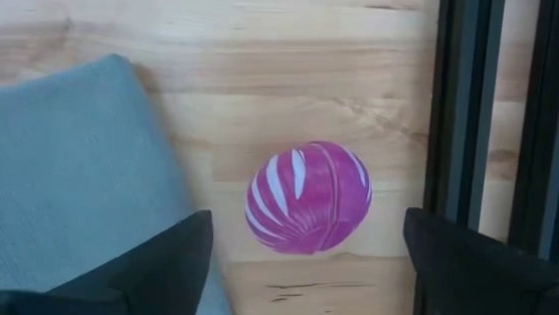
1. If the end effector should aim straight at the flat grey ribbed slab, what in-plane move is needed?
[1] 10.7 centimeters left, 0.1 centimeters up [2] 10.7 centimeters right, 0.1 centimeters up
1
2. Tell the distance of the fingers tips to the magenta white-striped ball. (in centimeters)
1.5 centimeters
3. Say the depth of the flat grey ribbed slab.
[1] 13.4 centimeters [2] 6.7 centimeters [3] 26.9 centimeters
1
